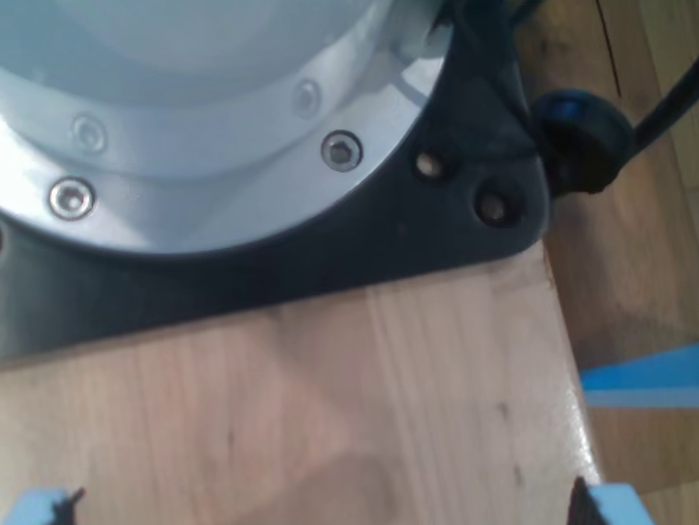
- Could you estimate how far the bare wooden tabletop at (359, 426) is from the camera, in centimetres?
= 18.2
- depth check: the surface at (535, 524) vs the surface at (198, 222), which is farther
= surface at (535, 524)
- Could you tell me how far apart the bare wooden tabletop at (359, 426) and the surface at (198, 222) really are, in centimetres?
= 5.8
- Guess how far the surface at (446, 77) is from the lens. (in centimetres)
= 17.4
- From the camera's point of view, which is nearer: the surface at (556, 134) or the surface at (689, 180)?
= surface at (556, 134)
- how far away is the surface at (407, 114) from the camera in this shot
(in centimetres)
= 17.2
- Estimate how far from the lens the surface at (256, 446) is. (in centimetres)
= 17.9
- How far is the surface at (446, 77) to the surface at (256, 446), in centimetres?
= 8.6
